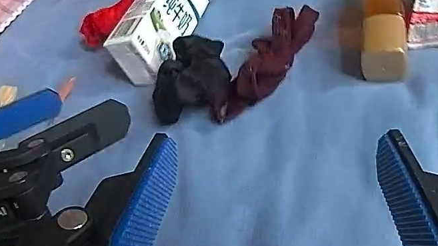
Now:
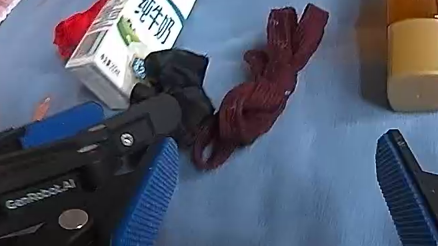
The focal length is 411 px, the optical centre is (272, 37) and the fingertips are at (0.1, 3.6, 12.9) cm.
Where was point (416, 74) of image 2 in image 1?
[382, 50]
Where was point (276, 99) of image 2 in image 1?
[280, 68]
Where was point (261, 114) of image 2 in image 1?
[269, 78]
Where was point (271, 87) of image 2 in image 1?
[276, 60]
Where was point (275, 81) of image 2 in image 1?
[279, 57]
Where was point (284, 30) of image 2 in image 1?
[285, 22]
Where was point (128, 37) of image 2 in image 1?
[157, 25]
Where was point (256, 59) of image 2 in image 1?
[262, 44]
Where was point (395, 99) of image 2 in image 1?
[366, 71]
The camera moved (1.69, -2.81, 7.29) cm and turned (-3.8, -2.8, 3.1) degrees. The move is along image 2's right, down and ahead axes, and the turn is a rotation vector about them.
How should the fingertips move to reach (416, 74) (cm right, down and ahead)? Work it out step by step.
Match in image 1: (382, 50)
Lens distortion: small
Without the rotation = (382, 50) rotated by (3.8, 2.8, -3.1) degrees = (404, 16)
Disparity in y = 16 - 74 = -58 px
Pixels from centre = 16 - 37 = -21 px
Depth = (focal length * move down - pixels from centre * move ahead) / disparity = (411 * (-2.81) - (-21) * 7.29) / (-58) = (-1154.91 - (-153.09)) / (-58) = -1001.82 / (-58) = 17.3 cm
Right of the camera ~ 6.3 cm
Down from the camera ~ 1.6 cm
Offset = (right, down, depth) - fingertips = (6.3, 1.6, 17.3) - (0.1, 3.6, 12.9) = (6.2, -2.0, 4.4) cm
Between the fingers? no
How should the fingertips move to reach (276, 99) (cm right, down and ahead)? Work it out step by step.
Match in image 1: (280, 68)
Lens distortion: small
Without the rotation = (280, 68) rotated by (3.8, 2.8, -3.1) degrees = (301, 40)
Disparity in y = 40 - 99 = -59 px
Pixels from centre = 40 - 37 = 3 px
Depth = (focal length * move down - pixels from centre * move ahead) / disparity = (411 * (-2.81) - 3 * 7.29) / (-59) = (-1154.91 - 21.87) / (-59) = -1176.78 / (-59) = 19.9 cm
Right of the camera = (x - centre x) * depth / focal length = (276 - 272) * 19.9 / 411 = 0.2 cm
Down from the camera = (y - centre y) * depth / focal length = (99 - 37) * 19.9 / 411 = 3.0 cm
Offset = (right, down, depth) - fingertips = (0.2, 3.0, 19.9) - (0.1, 3.6, 12.9) = (0.1, -0.6, 7.0) cm
Between the fingers? no
